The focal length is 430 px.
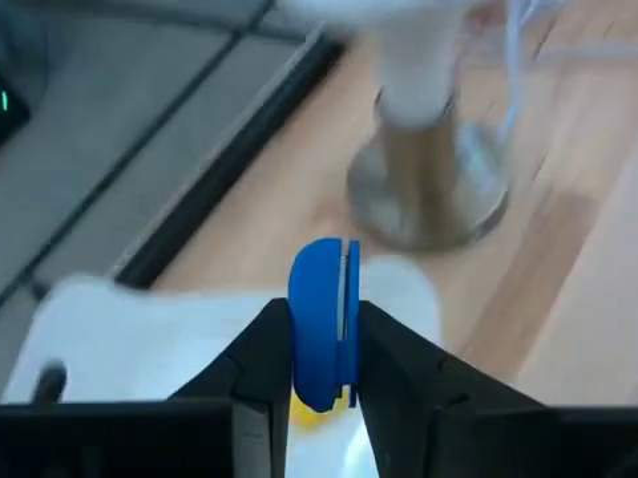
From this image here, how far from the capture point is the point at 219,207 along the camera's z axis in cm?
32.4

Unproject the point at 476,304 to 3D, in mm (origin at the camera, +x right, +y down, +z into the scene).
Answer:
(84, 36, 238)

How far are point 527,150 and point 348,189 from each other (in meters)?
0.114

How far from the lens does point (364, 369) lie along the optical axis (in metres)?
0.090

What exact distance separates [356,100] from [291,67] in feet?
0.209

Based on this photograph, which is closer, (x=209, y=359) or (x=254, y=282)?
(x=209, y=359)

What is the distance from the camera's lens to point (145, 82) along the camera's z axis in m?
2.115

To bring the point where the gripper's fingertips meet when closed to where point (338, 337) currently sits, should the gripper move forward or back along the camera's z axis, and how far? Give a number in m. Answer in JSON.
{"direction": "back", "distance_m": 0.018}

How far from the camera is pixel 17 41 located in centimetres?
260.5

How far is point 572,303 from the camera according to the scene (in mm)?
226

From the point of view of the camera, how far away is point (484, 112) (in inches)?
12.01

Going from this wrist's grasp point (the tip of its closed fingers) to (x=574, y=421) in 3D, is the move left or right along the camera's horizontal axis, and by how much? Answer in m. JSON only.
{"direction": "right", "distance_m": 0.019}

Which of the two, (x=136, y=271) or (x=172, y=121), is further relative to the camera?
(x=172, y=121)

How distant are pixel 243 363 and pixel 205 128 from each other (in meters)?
1.847

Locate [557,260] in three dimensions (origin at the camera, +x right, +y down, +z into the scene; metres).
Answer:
(0.127, 0.012, 0.239)

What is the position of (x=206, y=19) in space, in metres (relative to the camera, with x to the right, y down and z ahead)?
(-0.607, -1.184, 2.277)

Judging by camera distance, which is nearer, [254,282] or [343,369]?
[343,369]

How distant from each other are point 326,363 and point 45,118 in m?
2.681

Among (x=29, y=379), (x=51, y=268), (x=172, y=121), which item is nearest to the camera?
(x=29, y=379)

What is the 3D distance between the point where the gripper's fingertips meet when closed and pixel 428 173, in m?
0.155

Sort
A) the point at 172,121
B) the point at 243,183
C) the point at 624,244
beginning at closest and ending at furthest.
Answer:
the point at 624,244 → the point at 243,183 → the point at 172,121

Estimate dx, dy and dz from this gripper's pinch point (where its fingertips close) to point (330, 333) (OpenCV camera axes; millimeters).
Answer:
(0, 0, -18)

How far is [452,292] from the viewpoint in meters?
0.245

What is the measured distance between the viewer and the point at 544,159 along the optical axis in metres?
0.274

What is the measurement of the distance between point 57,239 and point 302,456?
181.9 cm

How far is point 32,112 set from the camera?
7.548ft

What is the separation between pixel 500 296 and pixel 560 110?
0.454 feet
